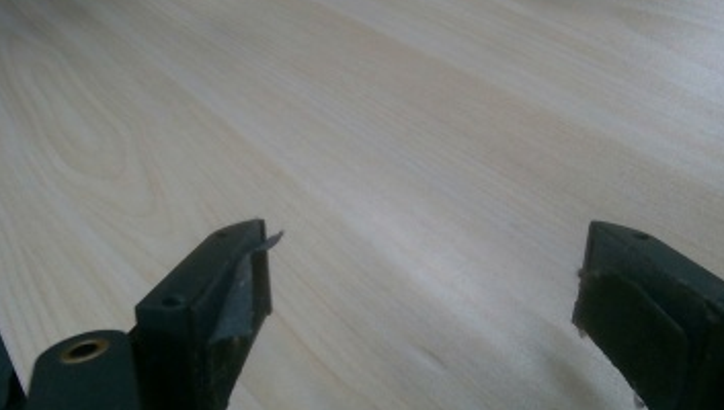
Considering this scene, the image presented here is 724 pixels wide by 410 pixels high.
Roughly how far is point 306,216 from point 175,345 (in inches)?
3.82

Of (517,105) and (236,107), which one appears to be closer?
(517,105)

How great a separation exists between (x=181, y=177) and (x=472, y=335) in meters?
0.13

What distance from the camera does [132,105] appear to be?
22.1 cm

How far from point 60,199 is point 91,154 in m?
0.03

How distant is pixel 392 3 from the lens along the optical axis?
8.80 inches

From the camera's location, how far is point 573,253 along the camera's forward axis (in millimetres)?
133

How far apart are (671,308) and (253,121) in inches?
6.65

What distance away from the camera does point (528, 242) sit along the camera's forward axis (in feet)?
0.45

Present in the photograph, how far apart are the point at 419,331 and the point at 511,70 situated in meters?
0.11

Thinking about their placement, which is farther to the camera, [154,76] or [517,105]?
[154,76]

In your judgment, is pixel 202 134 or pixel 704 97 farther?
pixel 202 134

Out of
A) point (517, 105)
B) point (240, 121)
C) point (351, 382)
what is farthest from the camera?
point (240, 121)

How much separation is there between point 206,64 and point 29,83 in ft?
0.35

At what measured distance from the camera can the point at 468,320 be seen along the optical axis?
0.13 m

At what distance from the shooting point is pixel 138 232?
0.17 meters

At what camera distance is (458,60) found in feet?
0.62

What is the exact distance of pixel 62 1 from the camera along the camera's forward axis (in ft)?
0.99

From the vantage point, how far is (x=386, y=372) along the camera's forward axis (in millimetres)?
125

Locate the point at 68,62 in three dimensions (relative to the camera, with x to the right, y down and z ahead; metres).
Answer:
(-0.163, -0.079, 0.257)

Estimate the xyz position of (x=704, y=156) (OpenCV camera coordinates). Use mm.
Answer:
(112, -16, 140)

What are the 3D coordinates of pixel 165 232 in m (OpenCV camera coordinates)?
(-0.074, 0.011, 0.172)

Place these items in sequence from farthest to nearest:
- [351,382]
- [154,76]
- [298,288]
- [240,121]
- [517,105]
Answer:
[154,76]
[240,121]
[517,105]
[298,288]
[351,382]
